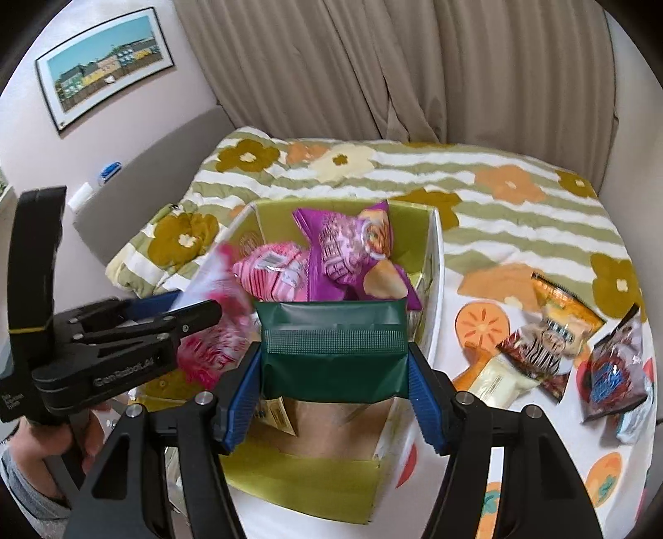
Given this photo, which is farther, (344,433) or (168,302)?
(344,433)

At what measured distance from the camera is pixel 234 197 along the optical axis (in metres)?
0.913

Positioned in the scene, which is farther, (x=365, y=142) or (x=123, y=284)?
(x=365, y=142)

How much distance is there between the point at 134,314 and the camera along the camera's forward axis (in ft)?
0.547

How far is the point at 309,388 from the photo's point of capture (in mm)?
105

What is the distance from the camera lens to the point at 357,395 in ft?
0.345

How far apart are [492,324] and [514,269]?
0.361m

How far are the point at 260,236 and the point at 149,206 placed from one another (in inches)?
37.54

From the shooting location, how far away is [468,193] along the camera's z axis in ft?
2.407

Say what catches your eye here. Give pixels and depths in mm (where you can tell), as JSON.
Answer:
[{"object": "blurred pink bag", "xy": [219, 349]}, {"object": "floral quilt", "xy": [498, 216], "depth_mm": 648}, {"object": "dark green packet", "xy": [332, 331], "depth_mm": 106}, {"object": "box", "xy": [435, 268], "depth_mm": 233}]

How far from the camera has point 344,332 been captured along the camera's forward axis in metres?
0.106

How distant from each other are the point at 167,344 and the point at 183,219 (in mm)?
938

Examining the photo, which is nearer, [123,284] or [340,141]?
[123,284]

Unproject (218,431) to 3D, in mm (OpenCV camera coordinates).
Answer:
(-33, 44, 61)

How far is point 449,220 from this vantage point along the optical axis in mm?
676

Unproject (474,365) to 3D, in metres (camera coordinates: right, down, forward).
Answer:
(0.146, 0.085, 0.223)

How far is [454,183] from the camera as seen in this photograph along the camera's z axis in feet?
2.544

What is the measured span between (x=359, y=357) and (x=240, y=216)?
0.292 metres
